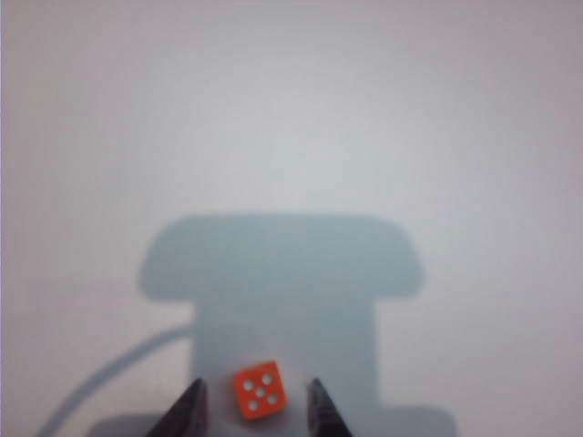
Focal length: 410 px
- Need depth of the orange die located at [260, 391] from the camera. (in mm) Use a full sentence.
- From the viewpoint of this photo, the orange die located at [260, 391] is 108 millimeters away.
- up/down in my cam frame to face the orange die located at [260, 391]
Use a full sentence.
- In the camera picture, the vertical way to aim at the orange die located at [260, 391] is down.
